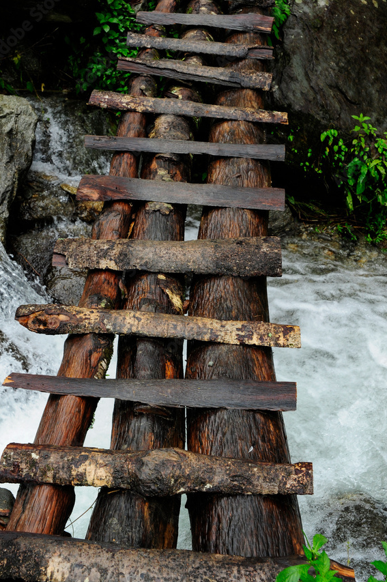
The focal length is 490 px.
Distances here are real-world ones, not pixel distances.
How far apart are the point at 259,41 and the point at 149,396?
379 centimetres

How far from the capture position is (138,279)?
2.96 meters

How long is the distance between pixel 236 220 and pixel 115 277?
884 millimetres

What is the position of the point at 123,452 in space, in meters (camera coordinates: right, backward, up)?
(-0.30, -2.08, -0.68)

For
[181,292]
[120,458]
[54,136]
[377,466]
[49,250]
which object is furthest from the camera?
[54,136]

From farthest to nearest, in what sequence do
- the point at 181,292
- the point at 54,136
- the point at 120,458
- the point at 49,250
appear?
1. the point at 54,136
2. the point at 49,250
3. the point at 181,292
4. the point at 120,458

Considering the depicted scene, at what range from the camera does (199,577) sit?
175cm

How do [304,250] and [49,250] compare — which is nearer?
[49,250]

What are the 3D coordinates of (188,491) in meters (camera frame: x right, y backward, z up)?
(-0.02, -2.00, -0.82)

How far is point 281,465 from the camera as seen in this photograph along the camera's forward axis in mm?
2070

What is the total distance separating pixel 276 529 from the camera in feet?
6.47

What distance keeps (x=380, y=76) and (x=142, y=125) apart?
10.3 ft

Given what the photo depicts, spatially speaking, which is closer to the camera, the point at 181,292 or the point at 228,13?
the point at 181,292

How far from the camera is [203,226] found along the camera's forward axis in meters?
3.29

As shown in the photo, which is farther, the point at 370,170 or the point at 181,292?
the point at 370,170

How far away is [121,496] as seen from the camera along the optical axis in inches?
79.4

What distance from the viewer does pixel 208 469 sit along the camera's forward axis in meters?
2.02

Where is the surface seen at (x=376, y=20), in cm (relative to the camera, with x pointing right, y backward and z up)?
(210, -561, 311)

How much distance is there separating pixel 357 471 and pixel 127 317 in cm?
211

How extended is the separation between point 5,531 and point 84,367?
0.81 m

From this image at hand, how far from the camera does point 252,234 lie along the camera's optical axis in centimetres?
318

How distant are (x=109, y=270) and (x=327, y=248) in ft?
10.9

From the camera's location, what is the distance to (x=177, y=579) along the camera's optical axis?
5.71ft
